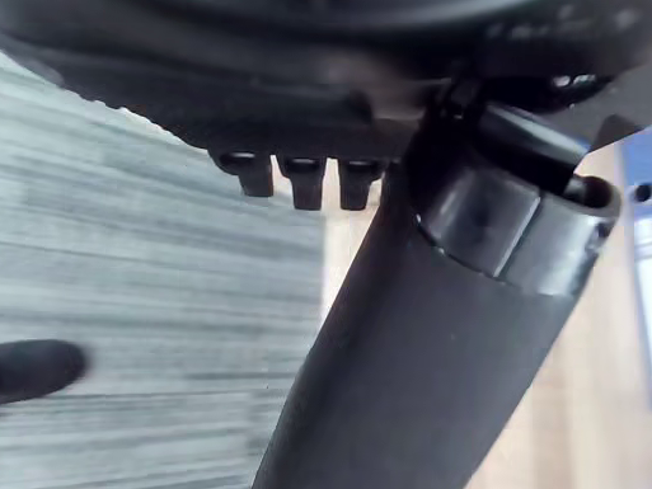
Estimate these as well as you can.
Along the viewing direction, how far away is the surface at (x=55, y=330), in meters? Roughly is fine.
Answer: 0.52 m
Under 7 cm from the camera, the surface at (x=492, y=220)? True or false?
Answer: true
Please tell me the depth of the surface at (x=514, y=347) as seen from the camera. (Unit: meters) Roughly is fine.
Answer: 0.05 m
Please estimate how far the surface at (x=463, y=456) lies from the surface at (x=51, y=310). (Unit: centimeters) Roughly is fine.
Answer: 60 cm
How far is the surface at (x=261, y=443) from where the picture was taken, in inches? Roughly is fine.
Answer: 24 in
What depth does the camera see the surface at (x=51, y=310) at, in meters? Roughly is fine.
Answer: 0.53 m
